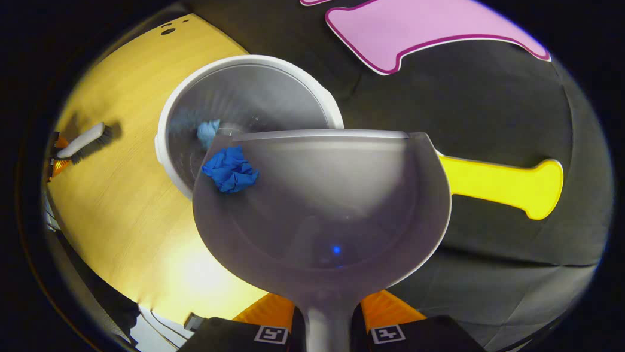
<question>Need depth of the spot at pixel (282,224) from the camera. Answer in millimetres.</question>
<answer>159 mm</answer>
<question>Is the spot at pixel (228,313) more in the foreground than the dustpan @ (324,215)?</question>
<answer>no</answer>
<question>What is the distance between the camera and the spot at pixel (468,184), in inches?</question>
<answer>10.2 in</answer>
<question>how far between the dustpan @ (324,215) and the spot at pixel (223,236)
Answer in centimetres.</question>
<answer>8.7 cm</answer>
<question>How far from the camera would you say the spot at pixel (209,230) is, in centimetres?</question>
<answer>12.1 cm</answer>
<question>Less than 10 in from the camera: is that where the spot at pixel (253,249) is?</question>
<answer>yes</answer>
